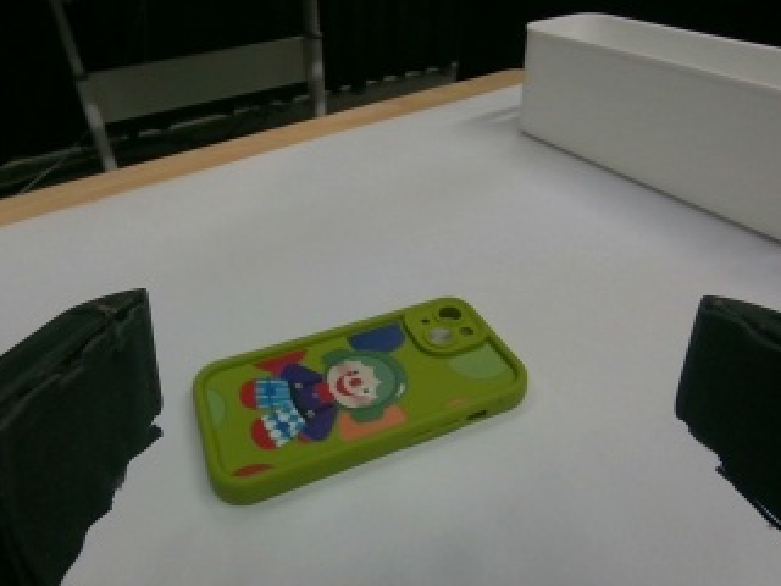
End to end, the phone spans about 5.9 inches.
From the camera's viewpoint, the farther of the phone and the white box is the white box.
